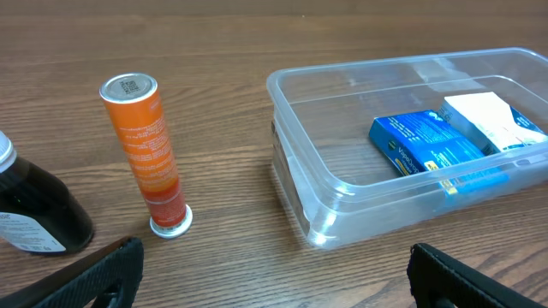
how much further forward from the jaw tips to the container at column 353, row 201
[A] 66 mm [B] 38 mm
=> A
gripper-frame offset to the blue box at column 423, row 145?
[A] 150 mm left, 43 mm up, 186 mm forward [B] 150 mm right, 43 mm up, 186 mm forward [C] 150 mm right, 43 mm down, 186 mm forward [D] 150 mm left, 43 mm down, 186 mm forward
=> C
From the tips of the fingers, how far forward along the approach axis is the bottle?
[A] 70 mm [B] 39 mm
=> A
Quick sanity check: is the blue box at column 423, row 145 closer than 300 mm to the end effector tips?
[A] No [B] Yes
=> B
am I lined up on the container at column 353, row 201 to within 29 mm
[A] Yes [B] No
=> B
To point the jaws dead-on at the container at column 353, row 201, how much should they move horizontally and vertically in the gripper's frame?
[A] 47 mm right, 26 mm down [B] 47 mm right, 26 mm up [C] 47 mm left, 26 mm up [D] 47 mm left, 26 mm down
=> A
